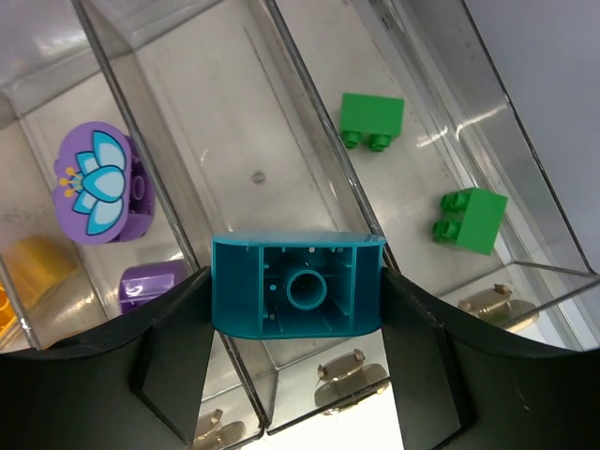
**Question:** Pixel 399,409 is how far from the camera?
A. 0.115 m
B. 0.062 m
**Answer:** A

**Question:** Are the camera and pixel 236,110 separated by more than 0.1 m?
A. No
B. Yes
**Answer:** B

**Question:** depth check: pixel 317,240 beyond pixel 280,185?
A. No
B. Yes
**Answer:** A

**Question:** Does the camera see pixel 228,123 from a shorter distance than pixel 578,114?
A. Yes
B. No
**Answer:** B

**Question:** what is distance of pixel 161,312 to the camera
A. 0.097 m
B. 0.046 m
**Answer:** A

